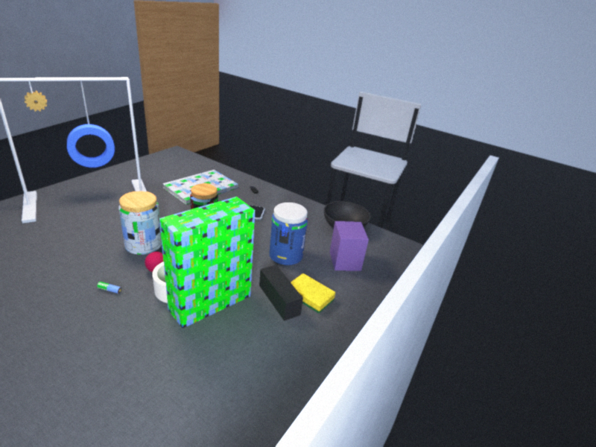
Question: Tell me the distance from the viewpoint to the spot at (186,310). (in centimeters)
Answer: 77

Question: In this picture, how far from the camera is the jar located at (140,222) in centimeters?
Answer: 91

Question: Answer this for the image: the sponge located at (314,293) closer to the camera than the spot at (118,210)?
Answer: Yes.

